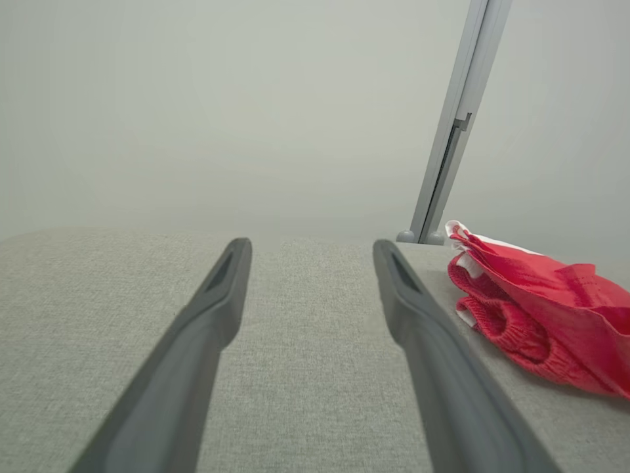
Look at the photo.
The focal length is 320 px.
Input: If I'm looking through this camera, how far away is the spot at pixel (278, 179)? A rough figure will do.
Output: 66 cm
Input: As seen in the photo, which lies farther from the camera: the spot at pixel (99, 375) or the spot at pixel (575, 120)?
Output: the spot at pixel (575, 120)
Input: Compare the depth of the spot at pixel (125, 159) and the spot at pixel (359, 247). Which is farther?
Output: the spot at pixel (125, 159)
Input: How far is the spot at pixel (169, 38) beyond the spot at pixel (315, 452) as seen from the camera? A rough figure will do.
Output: 36 cm
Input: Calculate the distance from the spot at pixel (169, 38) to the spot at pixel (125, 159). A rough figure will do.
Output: 25 cm
